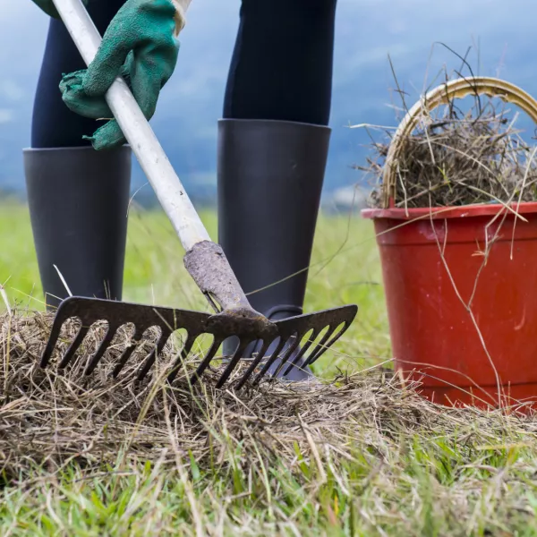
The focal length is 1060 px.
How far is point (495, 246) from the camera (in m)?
1.473
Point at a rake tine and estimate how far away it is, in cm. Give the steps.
Pixel: (153, 354)
Edge pixels: (138, 379), (168, 329)
Apparent size = sqrt((168 - 138)**2 + (379 - 329)**2) = 58 px
Actual size ~ 6.5 cm
Distance = focal length * actual size / apparent size = 1060 * 6.5 / 58 = 118.8 cm
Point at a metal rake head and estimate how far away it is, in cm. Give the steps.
Pixel: (196, 328)
Edge pixels: (51, 331), (336, 339)
Apparent size = sqrt((336 - 51)**2 + (339 - 331)**2) = 285 px
Actual size ~ 31.7 cm
Distance = focal length * actual size / apparent size = 1060 * 31.7 / 285 = 117.9 cm
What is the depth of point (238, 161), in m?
1.533
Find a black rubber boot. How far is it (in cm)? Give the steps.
Pixel: (271, 212)
Edge pixels: (269, 121), (273, 373)
Apparent size = sqrt((273 - 269)**2 + (373 - 121)**2) = 252 px
Actual size ~ 36.3 cm
Distance = focal length * actual size / apparent size = 1060 * 36.3 / 252 = 152.7 cm
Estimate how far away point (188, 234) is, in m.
1.263
